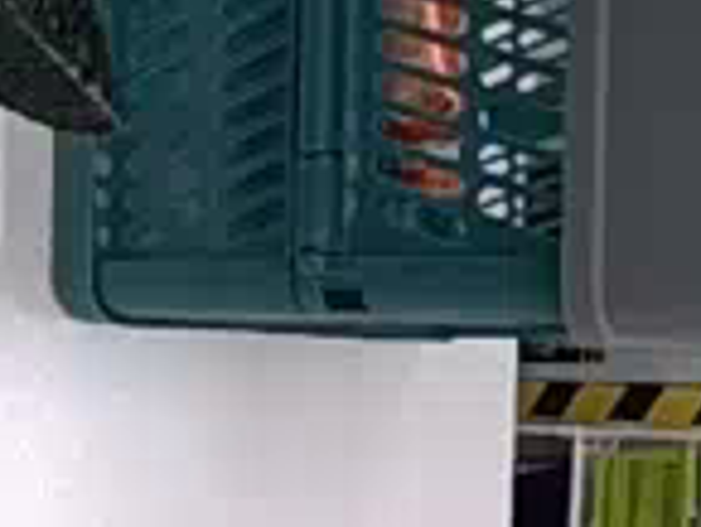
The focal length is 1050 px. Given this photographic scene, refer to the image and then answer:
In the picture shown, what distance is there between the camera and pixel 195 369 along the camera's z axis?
462mm

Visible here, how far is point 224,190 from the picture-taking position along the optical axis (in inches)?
14.81

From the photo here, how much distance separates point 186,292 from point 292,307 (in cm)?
4.0

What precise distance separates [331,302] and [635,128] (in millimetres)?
114

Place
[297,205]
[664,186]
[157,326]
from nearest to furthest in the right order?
1. [664,186]
2. [297,205]
3. [157,326]

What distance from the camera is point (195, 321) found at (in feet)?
1.36

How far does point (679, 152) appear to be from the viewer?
0.28 metres

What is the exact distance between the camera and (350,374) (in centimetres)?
57.6

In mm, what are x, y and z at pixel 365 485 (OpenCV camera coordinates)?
(9, 125, 586)

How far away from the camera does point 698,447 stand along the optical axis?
204.7 cm

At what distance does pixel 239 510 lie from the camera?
484mm

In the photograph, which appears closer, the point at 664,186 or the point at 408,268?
the point at 664,186

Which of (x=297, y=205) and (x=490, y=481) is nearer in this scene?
(x=297, y=205)

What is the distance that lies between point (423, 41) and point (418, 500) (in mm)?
365

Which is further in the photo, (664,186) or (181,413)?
(181,413)

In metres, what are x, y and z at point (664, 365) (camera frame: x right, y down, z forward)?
(0.703, 0.225, 2.271)

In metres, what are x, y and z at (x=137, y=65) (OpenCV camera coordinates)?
(-0.072, -0.069, 0.398)

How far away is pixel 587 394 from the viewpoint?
229.2 centimetres

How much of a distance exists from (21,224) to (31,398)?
2.37 inches

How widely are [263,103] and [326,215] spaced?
0.05 m

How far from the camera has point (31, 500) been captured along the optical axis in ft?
1.25

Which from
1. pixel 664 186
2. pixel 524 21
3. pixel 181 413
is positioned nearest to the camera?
pixel 664 186

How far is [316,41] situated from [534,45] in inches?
2.74
